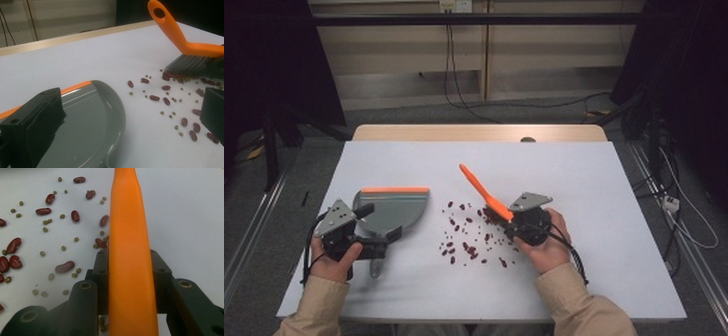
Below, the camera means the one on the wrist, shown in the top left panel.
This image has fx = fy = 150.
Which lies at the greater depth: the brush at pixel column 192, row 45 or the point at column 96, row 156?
the brush at pixel column 192, row 45
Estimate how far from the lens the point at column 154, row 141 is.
19.2 centimeters
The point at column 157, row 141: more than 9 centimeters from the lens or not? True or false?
true
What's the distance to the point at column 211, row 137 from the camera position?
19.8 centimeters
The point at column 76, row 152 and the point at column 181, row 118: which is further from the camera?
the point at column 181, row 118
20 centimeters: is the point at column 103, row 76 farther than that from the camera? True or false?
true
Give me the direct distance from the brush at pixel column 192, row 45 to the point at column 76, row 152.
24.8 centimeters
